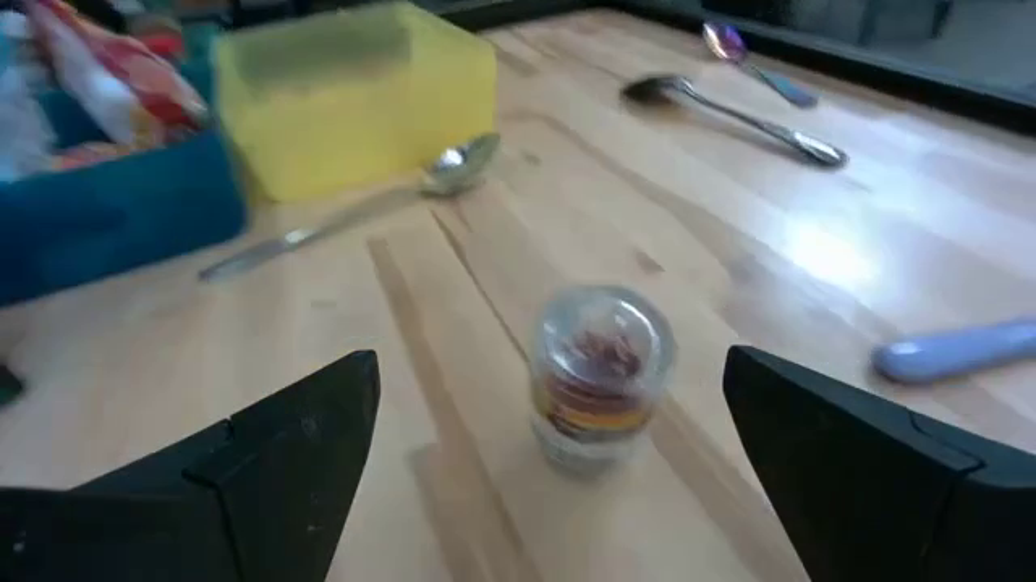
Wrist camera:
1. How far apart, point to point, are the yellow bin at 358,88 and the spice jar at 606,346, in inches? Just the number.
10.3
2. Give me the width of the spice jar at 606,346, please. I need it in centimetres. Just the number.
3.8
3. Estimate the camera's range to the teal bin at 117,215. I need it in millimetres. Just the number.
291
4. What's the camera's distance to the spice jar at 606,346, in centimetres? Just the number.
15.9
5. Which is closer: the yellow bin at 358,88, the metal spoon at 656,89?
yellow bin
